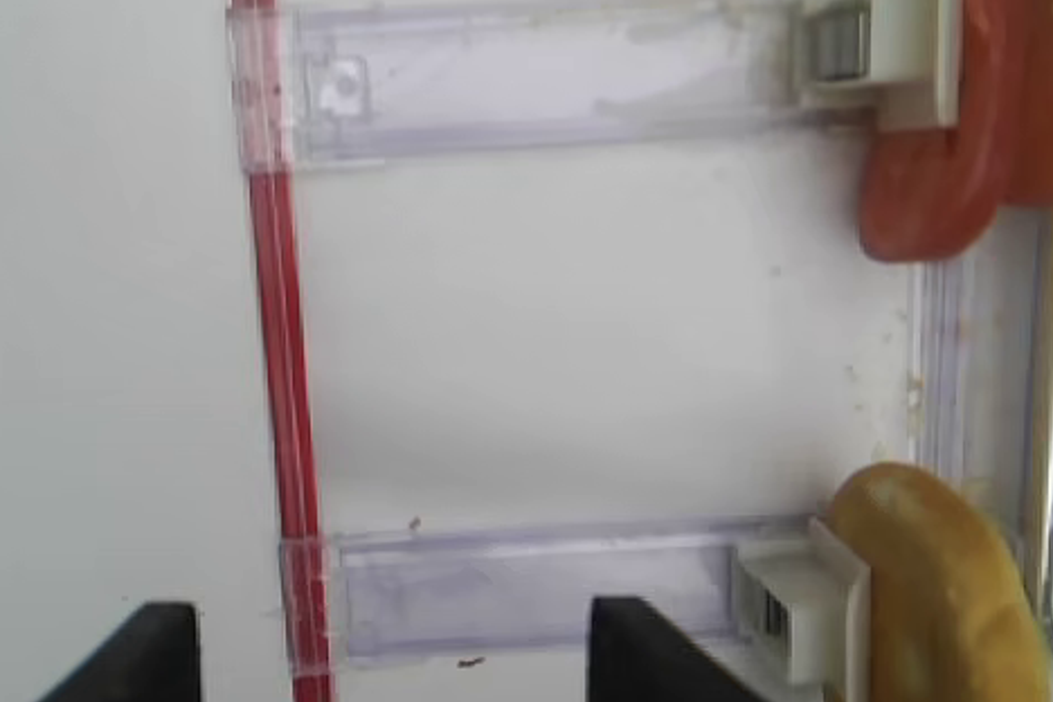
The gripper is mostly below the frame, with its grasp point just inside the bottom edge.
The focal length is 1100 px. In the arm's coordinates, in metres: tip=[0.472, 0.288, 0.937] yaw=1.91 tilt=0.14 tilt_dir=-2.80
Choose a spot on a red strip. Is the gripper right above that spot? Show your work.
Red strip: at (307, 624)
Where the gripper would land: (385, 383)
Error right in the picture: about -0.023 m
Error up in the picture: about -0.067 m
Picture right, in the arm's axes = (cos(yaw), sin(yaw)) = (cos(1.91), sin(1.91)) = (-0.333, 0.943)
Picture up, in the arm's axes = (-sin(yaw), cos(yaw)) = (-0.943, -0.333)
Move = error right * picture right + error up * picture up = -0.023 * (-0.333, 0.943) + (-0.067) * (-0.943, -0.333) = (0.071, 0.001) m
Target = tip + move = (0.472, 0.288) + (0.071, 0.001) = (0.543, 0.289) m
Length of the move = sqrt(0.071^2 + 0.001^2) = 0.071 m
Lined up (within 0.02 m)? 0.071 >= 0.02, so no
